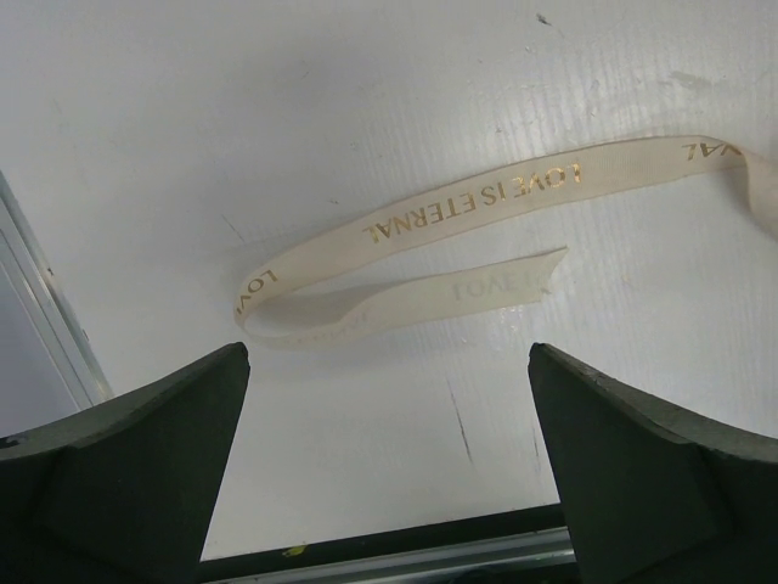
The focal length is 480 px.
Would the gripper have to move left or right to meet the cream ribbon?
right
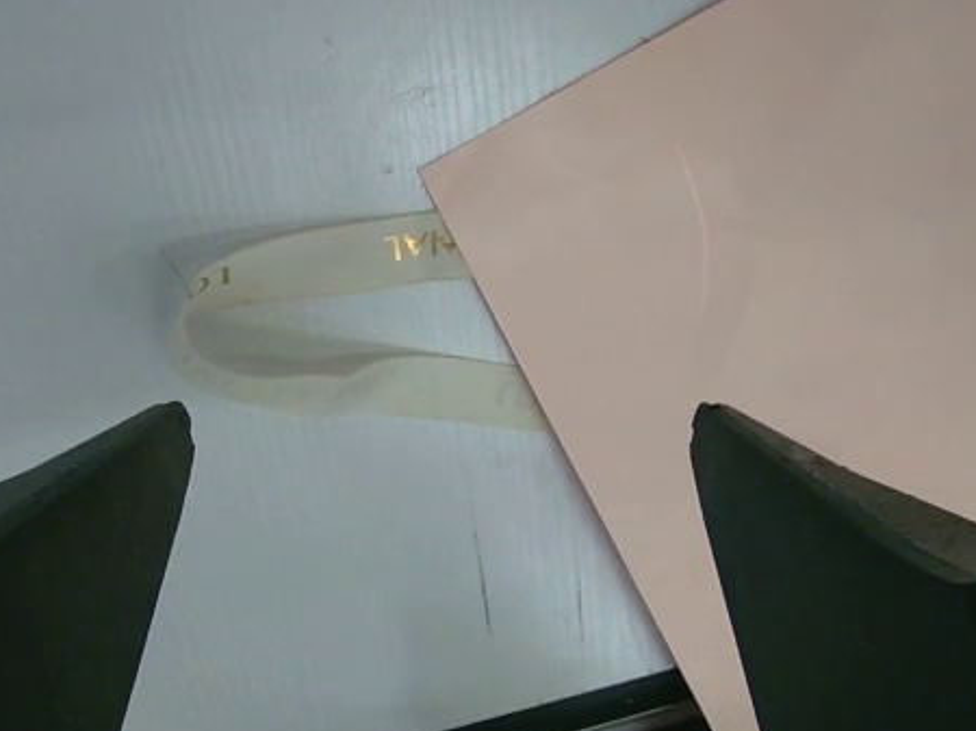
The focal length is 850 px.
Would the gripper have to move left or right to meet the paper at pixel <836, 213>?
right
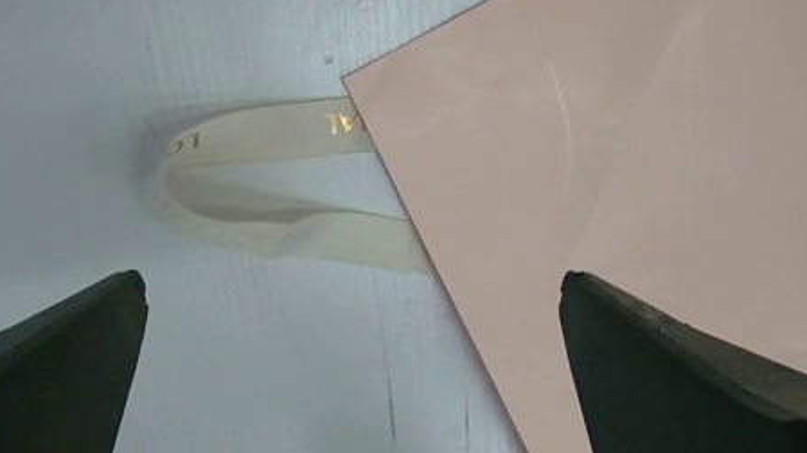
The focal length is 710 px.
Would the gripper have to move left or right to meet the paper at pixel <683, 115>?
right
